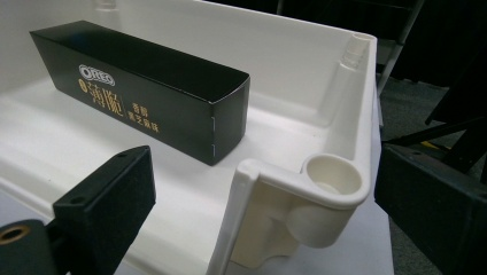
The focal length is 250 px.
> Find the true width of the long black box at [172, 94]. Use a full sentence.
The physical width of the long black box at [172, 94] comes out to 6.7 cm.
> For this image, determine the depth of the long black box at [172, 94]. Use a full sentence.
From the viewpoint of this photo, the long black box at [172, 94] is 15.7 cm away.
